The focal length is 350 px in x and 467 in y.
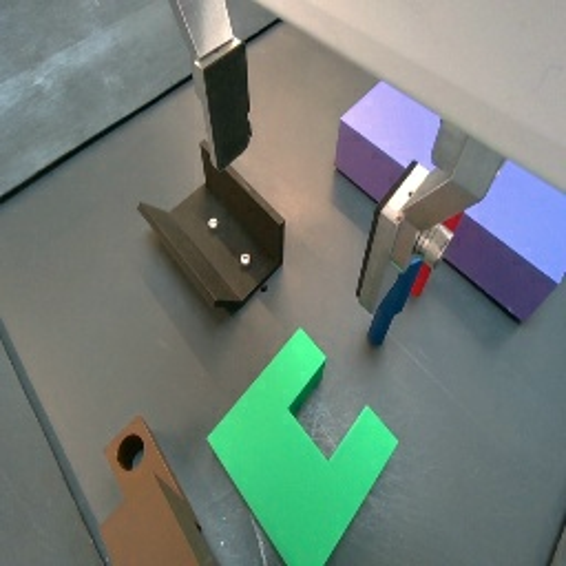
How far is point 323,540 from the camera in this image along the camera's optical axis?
22.2 centimetres

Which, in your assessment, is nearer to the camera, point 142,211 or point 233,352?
point 233,352

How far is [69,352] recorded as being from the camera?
31.1 centimetres

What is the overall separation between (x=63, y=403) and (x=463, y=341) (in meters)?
0.36

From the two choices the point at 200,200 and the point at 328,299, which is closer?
the point at 328,299

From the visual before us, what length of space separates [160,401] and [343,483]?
0.16 metres

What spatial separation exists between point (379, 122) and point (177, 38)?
0.980ft

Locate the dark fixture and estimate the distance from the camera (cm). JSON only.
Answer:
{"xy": [217, 239], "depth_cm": 35.8}

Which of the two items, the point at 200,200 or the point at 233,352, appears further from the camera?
the point at 200,200

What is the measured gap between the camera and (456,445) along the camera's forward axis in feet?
0.91

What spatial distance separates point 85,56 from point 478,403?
517 mm

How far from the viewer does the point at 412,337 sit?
319 mm

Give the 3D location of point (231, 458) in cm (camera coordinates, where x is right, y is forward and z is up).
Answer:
(-3.2, 24.4, -9.4)

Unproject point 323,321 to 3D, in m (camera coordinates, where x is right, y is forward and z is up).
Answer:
(0.044, 0.326, -0.028)

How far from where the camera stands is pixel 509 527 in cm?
25.3

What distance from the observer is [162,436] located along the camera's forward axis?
280 millimetres

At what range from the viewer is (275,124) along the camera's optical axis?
450mm

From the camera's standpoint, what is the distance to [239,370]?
30.5cm
